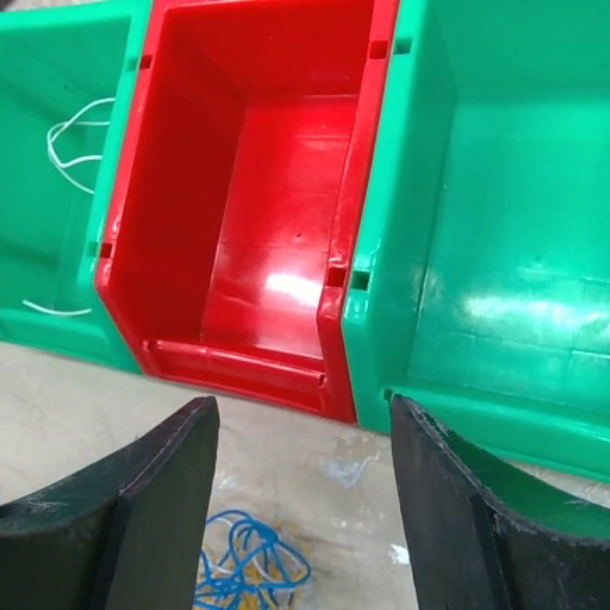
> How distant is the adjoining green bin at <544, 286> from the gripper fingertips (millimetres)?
152 mm
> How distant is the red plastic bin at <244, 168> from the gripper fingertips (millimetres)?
205 mm
